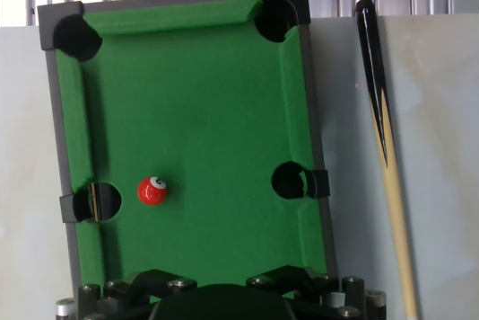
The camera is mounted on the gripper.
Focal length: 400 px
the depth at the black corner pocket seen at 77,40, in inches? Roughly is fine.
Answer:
14 in
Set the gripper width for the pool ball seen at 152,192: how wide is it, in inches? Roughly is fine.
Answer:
1 in
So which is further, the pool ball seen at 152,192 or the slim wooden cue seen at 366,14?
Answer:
the slim wooden cue
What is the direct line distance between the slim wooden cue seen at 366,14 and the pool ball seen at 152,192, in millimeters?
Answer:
275 mm
